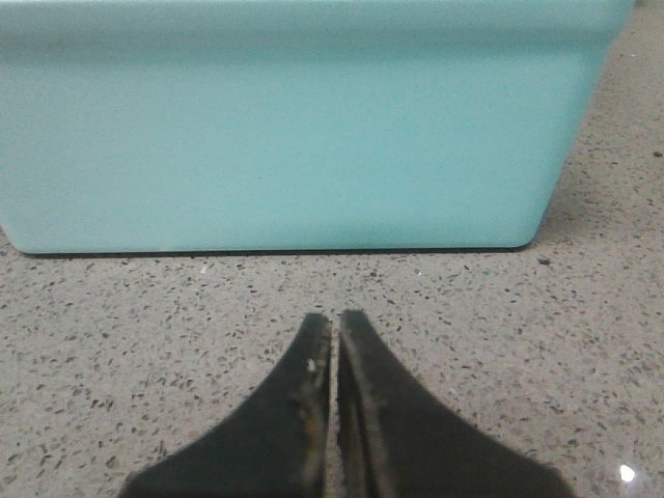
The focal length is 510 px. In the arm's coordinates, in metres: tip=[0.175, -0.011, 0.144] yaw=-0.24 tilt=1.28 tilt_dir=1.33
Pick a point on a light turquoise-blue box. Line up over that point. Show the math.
Light turquoise-blue box: at (169, 125)
Where the gripper would land: (322, 478)
Gap right in the image ≈ -0.056 m
Gap up in the image ≈ 0.089 m
Image right, in the arm's axes = (cos(yaw), sin(yaw)) = (cos(-0.24), sin(-0.24)) = (0.971, -0.238)
Image up, in the arm's axes = (-sin(yaw), cos(yaw)) = (0.238, 0.971)
Move = gap right * image right + gap up * image up = -0.056 * (0.971, -0.238) + 0.089 * (0.238, 0.971) = (-0.033, 0.100) m
Goal = tip + move = (0.175, -0.011) + (-0.033, 0.100) = (0.142, 0.089) m
Distance to move = sqrt((-0.033)^2 + 0.100^2) = 0.105 m
Already lined up (within 0.02 m)? 0.105 >= 0.02, so no
